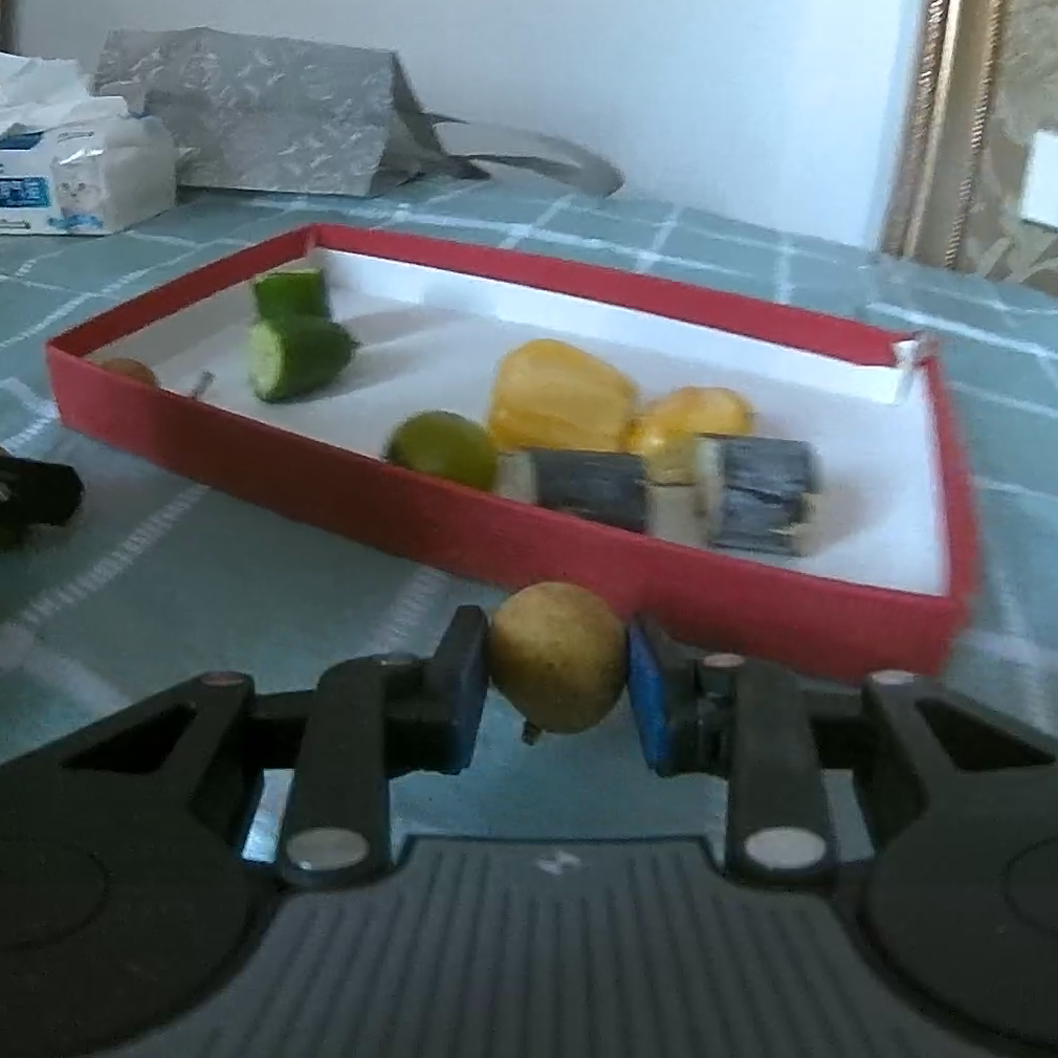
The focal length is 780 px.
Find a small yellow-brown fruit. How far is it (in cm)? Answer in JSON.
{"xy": [556, 673], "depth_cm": 11.9}
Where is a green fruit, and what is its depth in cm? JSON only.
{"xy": [441, 449], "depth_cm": 21.8}
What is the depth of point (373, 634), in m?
0.192
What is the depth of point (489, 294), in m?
0.373
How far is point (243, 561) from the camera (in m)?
0.210
